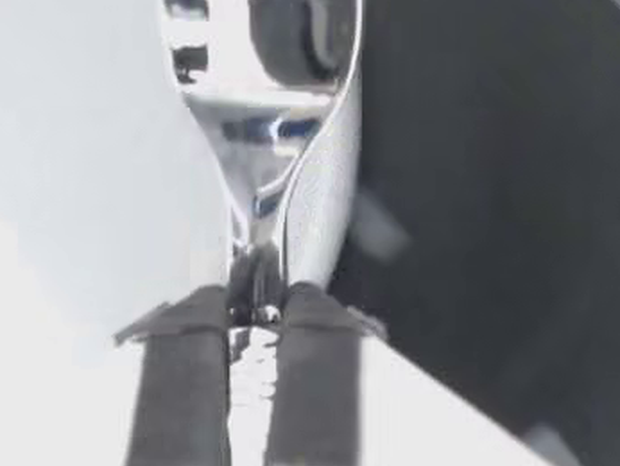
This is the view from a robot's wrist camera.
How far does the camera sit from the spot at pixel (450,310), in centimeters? That's 28.9 centimeters.
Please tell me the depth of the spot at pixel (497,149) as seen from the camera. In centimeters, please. Depth: 28.6 centimeters.
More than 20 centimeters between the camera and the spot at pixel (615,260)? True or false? true
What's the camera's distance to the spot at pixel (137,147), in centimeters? Maybe 29.9 centimeters.
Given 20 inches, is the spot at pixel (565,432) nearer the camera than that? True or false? true
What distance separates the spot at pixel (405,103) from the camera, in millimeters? Approximately 289 millimeters.
